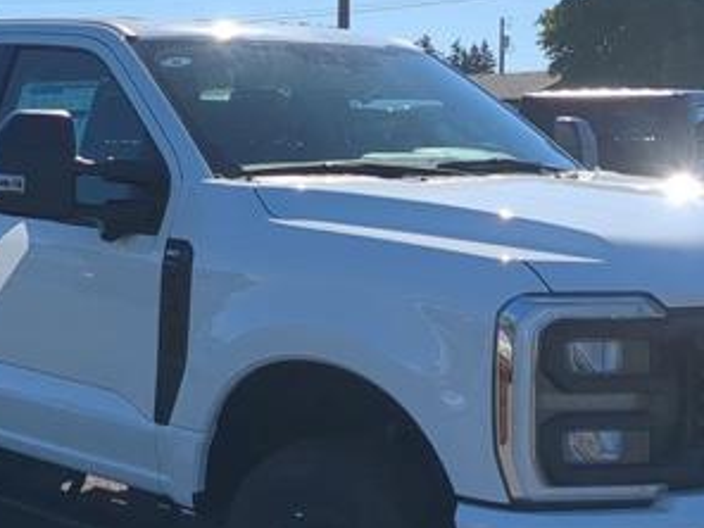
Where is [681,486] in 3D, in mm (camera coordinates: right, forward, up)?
(828, 4123, -560)

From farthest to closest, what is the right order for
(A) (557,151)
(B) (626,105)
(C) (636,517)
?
(B) (626,105)
(A) (557,151)
(C) (636,517)

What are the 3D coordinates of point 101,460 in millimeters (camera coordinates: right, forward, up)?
(-819, 5250, -641)

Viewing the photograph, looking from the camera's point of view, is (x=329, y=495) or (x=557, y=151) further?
(x=557, y=151)

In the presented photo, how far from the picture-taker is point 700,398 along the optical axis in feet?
13.6

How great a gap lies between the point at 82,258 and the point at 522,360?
179 cm

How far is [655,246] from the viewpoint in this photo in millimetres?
4206

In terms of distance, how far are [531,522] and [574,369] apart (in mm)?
389

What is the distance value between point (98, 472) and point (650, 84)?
5396 cm

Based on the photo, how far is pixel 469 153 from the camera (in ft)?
18.4

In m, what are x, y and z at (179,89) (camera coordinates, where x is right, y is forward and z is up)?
(-0.57, 5.30, 0.57)

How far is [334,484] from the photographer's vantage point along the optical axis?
4422mm

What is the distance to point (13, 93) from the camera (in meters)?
5.93

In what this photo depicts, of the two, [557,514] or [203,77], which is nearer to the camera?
[557,514]

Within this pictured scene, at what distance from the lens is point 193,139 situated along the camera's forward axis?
5.12 metres

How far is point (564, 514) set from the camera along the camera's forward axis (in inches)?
159

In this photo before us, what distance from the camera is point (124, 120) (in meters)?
5.43

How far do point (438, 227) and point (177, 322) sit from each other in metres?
0.94

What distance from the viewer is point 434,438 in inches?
164

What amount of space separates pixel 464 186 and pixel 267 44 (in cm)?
117

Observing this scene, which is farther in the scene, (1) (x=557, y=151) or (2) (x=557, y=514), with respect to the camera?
(1) (x=557, y=151)

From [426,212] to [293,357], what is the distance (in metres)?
0.55

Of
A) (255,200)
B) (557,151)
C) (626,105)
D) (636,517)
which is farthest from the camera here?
(626,105)
